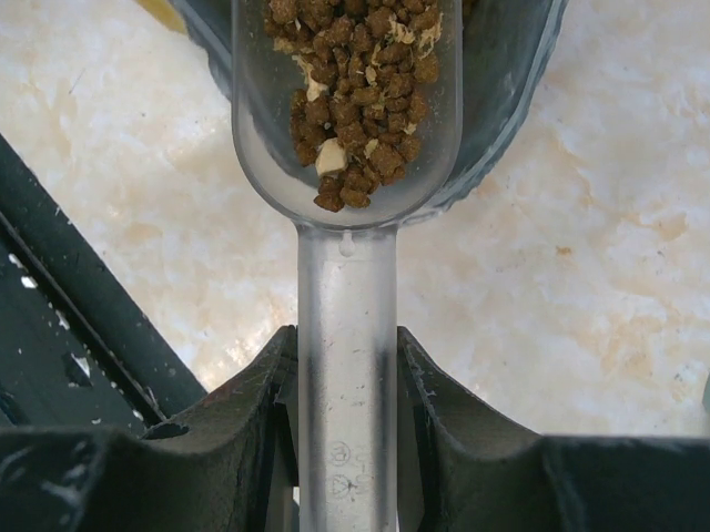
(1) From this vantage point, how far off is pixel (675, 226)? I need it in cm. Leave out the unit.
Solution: 28.1
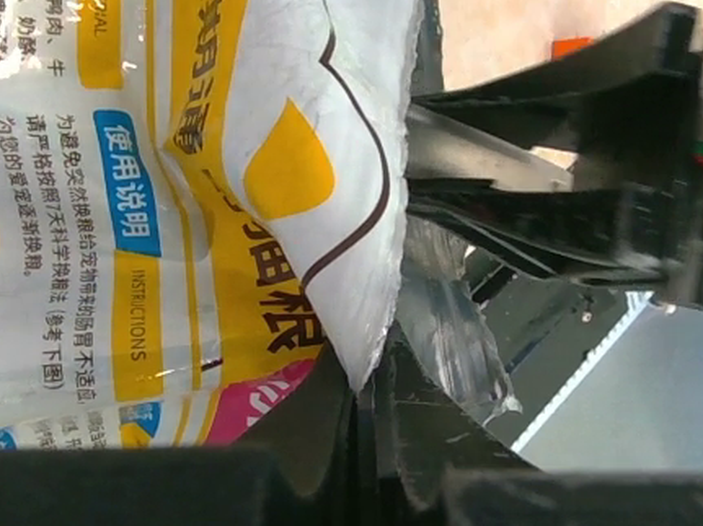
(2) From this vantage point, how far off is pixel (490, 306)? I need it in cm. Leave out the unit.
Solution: 50.6
